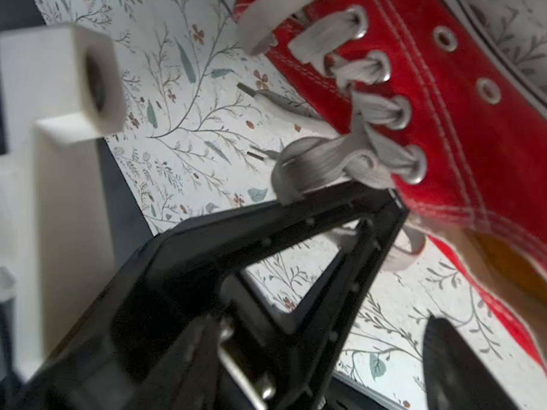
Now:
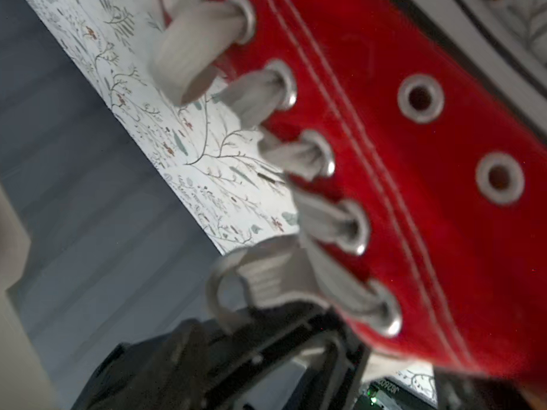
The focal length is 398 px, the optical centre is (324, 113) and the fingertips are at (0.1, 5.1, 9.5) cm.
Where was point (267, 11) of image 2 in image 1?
out of view
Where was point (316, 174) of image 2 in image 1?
[375, 80]
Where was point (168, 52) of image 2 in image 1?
out of view
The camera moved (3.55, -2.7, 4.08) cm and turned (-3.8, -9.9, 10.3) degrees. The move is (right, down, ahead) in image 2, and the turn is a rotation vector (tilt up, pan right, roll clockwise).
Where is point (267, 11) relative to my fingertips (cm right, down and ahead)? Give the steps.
Same point in image 1: out of view, so can't triangulate
Estimated depth ≈ 8.3 cm
Right of the camera = (x - centre x) * depth / focal length = (267 - 324) * 8.3 / 398 = -1.2 cm
Down from the camera = (y - centre y) * depth / focal length = (11 - 113) * 8.3 / 398 = -2.1 cm
From the fingertips = (right, down, depth) - fingertips = (-1.2, -2.1, 8.3) - (0.1, 5.1, 9.5) = (-1.3, -7.2, -1.2) cm
Between the fingers? no
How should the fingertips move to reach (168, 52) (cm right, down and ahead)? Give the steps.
Same point in image 1: out of view, so can't triangulate
Estimated depth ≈ 9.1 cm
Right of the camera = (x - centre x) * depth / focal length = (168 - 324) * 9.1 / 398 = -3.6 cm
Down from the camera = (y - centre y) * depth / focal length = (52 - 113) * 9.1 / 398 = -1.4 cm
From the fingertips = (right, down, depth) - fingertips = (-3.6, -1.4, 9.1) - (0.1, 5.1, 9.5) = (-3.7, -6.5, -0.4) cm
Between the fingers? no
